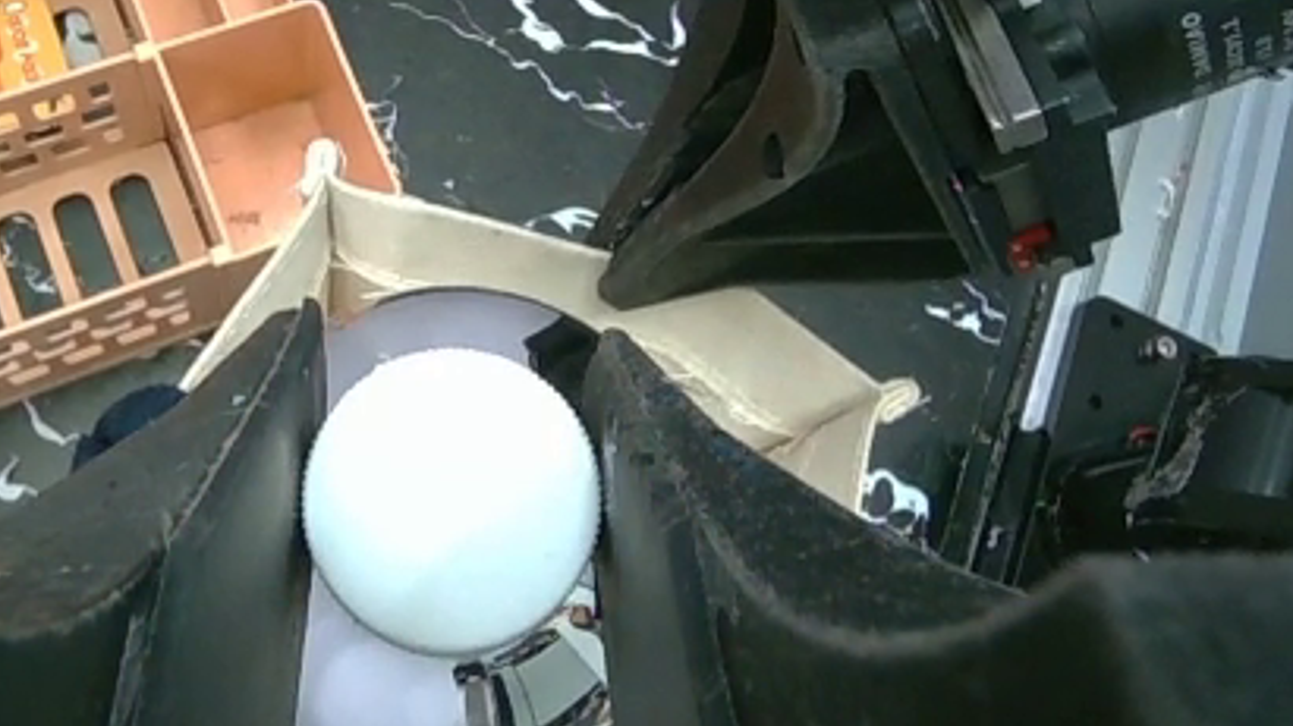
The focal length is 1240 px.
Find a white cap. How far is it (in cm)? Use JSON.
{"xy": [451, 491], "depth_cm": 11.7}
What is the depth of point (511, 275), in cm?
27.5
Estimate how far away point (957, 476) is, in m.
0.526
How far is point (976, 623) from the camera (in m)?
0.042
